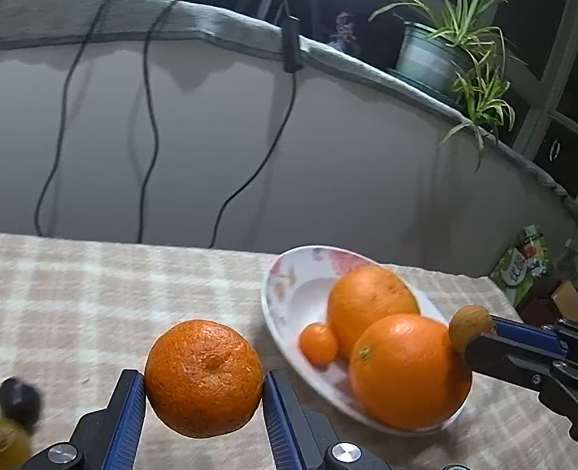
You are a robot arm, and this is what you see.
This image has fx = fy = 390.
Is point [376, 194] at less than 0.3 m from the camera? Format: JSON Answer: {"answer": false}
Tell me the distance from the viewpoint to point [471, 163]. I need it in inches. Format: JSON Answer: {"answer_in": 25.8}
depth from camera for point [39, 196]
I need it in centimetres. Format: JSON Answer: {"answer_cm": 40.0}
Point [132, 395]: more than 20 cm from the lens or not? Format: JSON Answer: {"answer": false}
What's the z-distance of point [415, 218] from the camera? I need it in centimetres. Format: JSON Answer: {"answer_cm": 68.1}
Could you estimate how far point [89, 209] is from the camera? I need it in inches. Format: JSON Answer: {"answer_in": 17.4}
